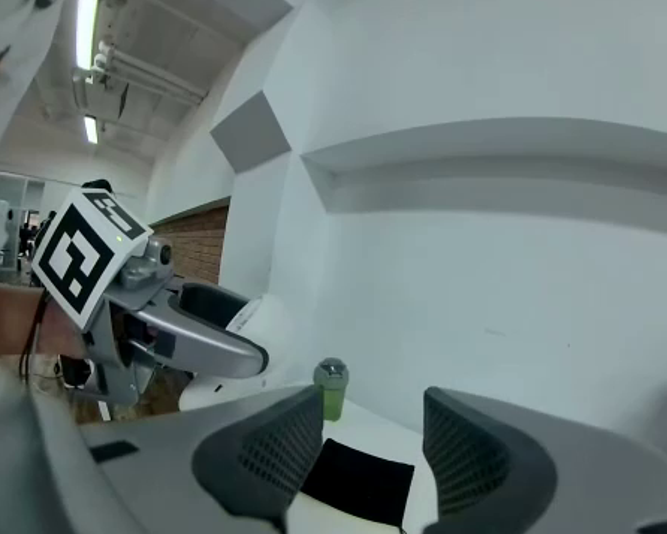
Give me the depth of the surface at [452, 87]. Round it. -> It's about 15 in away.
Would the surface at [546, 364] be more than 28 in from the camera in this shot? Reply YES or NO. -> NO
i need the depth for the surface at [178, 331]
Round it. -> 5 in or so.
